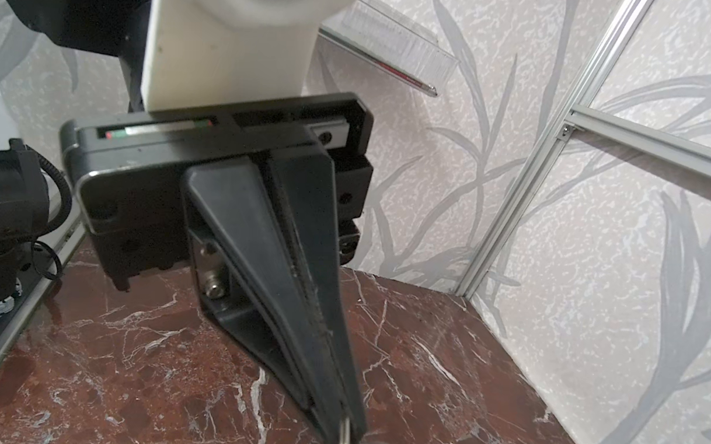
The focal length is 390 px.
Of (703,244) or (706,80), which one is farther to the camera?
(706,80)

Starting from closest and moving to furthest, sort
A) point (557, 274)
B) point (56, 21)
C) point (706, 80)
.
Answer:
point (56, 21), point (706, 80), point (557, 274)

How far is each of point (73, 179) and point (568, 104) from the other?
842 millimetres

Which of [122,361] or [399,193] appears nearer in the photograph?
[122,361]

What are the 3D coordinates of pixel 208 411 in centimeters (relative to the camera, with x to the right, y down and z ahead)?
(-14.5, 17.4, 36.4)

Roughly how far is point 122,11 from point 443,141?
0.644 metres

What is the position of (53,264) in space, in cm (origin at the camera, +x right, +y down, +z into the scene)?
(-35.3, 4.7, 44.0)

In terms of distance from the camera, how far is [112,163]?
0.105 meters

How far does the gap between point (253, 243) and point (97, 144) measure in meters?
0.051

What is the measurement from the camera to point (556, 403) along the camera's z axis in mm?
639

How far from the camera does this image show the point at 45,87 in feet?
1.912

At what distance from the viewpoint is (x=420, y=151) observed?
0.767m

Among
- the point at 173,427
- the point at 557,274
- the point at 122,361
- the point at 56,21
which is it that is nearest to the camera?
the point at 56,21

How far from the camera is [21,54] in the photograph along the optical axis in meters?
0.561

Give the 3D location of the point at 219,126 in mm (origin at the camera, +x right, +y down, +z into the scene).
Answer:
(-43, -27, 126)

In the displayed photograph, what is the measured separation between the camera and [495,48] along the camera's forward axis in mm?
722

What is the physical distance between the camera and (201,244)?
124mm

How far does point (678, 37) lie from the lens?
66.1cm

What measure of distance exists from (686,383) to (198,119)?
2.150 feet

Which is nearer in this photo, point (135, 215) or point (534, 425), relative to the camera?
point (135, 215)

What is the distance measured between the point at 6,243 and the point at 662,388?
77.1cm

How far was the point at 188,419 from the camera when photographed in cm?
34.7

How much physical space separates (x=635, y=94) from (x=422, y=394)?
580 millimetres
